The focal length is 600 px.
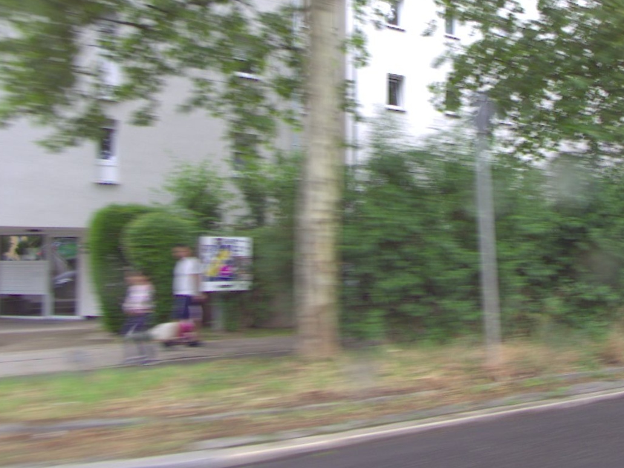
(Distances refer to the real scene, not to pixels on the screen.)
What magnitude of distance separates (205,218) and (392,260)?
7691 mm

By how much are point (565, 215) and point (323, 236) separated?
12.0 ft

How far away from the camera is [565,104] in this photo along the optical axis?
8.95 m

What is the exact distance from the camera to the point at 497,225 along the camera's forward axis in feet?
23.7

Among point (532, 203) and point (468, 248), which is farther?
point (532, 203)

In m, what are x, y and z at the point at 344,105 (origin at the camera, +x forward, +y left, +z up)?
(10.57, -0.60, 2.19)

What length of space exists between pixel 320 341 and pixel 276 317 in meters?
6.29

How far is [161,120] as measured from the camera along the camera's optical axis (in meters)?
15.8

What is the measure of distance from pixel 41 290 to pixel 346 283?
12.9 meters

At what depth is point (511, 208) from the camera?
7629mm

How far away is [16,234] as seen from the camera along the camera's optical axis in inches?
805

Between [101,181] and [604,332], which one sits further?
[101,181]

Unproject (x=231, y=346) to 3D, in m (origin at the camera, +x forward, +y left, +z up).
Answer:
(10.04, 1.31, -1.79)

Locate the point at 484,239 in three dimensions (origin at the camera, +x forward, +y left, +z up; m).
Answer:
(6.65, -1.97, -0.06)

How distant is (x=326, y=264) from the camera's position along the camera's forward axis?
6564 mm

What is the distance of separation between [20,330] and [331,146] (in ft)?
32.7

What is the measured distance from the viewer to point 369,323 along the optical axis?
680 centimetres

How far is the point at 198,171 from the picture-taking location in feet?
44.4

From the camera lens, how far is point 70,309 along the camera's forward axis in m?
19.2

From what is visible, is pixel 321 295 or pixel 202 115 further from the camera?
pixel 202 115

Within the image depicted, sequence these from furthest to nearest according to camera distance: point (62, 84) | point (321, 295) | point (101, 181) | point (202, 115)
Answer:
point (202, 115)
point (101, 181)
point (62, 84)
point (321, 295)

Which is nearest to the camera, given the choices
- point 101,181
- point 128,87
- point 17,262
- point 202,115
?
point 128,87

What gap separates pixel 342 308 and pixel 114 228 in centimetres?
691
